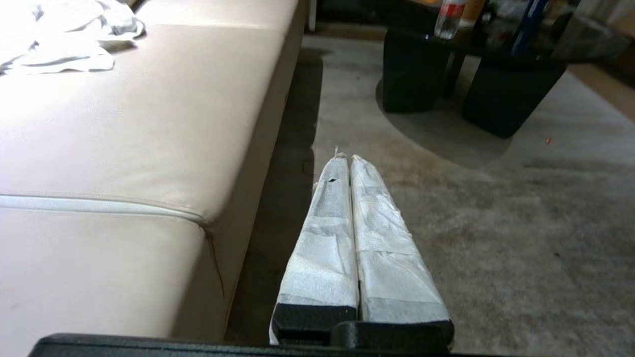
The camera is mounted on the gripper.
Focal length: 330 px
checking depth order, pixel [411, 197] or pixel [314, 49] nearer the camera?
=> pixel [411, 197]
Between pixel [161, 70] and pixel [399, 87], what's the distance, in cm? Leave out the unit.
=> 97.1
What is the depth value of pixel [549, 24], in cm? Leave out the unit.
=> 117.5
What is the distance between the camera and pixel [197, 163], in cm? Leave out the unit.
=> 49.2
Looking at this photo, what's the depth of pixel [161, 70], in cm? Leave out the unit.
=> 69.6
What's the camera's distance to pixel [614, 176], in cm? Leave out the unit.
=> 123.4
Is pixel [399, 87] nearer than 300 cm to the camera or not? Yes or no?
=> Yes.
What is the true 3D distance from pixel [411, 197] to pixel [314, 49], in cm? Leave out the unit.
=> 131.1
